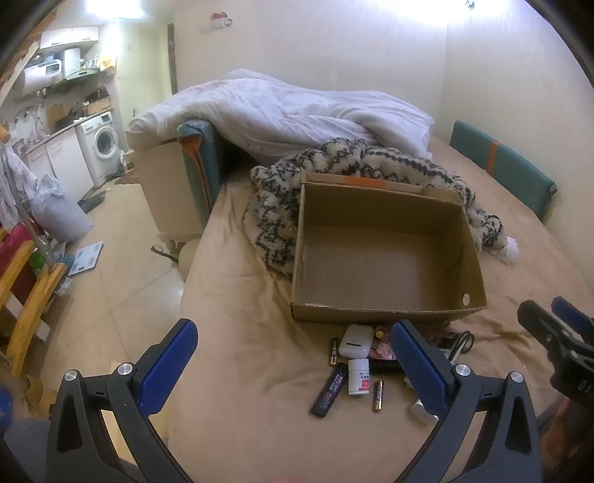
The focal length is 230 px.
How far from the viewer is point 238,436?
21.1 centimetres

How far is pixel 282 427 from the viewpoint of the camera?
226 mm

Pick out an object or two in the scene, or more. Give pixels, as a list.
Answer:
- black flat stick (329,390)
- open cardboard box (386,312)
- floor (123,253)
- white earbud case (355,342)
- white pill bottle (358,376)

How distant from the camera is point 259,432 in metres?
0.218

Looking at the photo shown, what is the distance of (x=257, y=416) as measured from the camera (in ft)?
0.767
